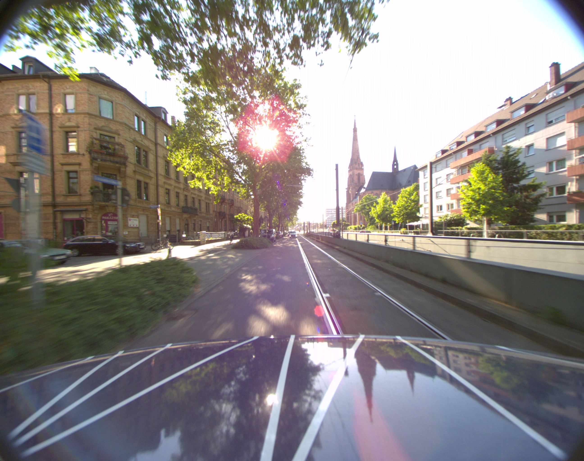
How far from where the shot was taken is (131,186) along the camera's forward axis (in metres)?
20.5

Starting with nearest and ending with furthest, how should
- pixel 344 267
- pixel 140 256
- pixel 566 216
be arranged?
pixel 344 267, pixel 140 256, pixel 566 216

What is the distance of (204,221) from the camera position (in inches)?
1446

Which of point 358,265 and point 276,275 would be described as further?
point 358,265

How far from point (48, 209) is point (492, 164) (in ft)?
153

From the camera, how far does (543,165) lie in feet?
81.5

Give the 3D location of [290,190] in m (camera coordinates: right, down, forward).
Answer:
(-0.44, -7.47, 36.77)

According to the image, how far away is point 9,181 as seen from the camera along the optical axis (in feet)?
7.34

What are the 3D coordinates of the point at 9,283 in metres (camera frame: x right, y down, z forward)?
(-3.58, 0.64, 2.58)

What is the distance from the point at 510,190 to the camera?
24430 millimetres

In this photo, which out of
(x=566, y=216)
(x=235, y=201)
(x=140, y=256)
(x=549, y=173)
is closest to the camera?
(x=140, y=256)

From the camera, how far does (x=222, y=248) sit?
725 inches

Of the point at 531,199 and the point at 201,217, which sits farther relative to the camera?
the point at 201,217

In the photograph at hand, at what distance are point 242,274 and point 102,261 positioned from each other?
9.84 m

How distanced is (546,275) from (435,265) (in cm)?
910

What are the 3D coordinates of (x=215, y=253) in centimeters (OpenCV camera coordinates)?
(-554, 147, 1461)

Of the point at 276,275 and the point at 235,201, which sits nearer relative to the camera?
the point at 276,275

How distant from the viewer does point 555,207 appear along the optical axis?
2373cm

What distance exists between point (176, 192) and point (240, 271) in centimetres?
2442

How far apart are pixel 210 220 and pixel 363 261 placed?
119ft

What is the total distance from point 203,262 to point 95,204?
14.7 metres

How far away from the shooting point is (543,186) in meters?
24.8

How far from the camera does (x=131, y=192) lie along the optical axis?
20528mm
